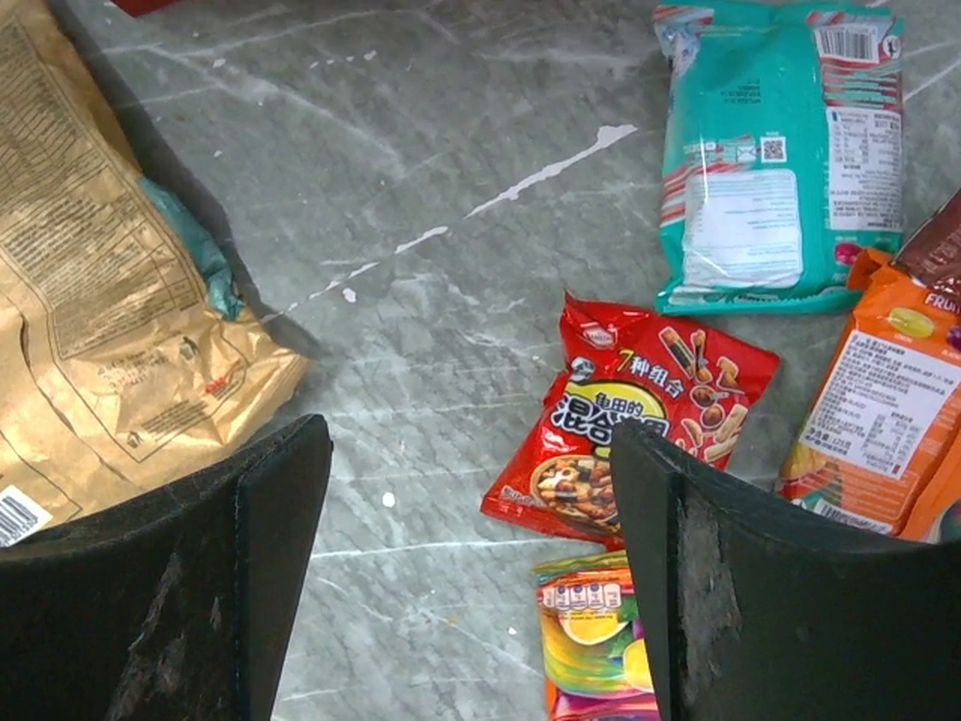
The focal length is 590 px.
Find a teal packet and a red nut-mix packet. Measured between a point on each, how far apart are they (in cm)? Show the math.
Teal packet: pixel (783, 146), depth ≈ 27.9 cm
Red nut-mix packet: pixel (676, 374), depth ≈ 26.8 cm
Offset in the image plane ≈ 12.2 cm
Depth offset = 27.9 - 26.8 = 1.1 cm
Total distance = sqrt(offset in the image plane^2 + depth offset^2) = sqrt(12.2^2 + 1.1^2) = 12.2 cm
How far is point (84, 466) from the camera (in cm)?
26.8
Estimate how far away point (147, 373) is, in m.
0.282
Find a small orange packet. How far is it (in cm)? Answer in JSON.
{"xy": [879, 431], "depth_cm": 27.7}
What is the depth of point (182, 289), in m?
0.294
